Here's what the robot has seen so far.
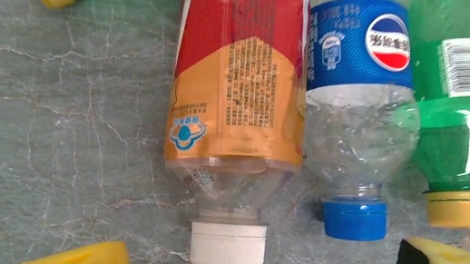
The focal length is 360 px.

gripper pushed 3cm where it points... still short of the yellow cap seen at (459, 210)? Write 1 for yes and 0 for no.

1

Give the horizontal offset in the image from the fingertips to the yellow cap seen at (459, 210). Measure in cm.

Right 9.8cm.

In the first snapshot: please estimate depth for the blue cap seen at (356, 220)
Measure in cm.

~16.3cm.

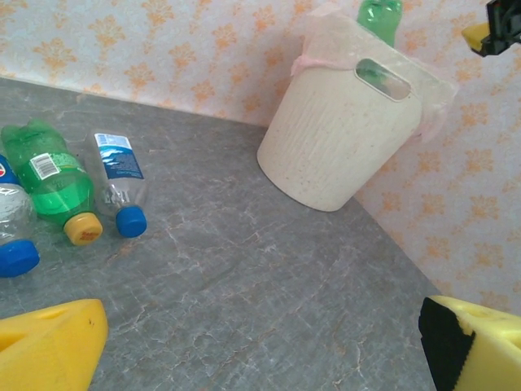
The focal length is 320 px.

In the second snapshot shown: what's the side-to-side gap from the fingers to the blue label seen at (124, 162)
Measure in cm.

Left 16.1cm.

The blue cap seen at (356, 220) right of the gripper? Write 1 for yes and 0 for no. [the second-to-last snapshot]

1

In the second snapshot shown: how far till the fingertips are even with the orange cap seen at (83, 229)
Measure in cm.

~18.4cm.

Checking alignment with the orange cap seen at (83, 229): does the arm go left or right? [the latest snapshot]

Left.

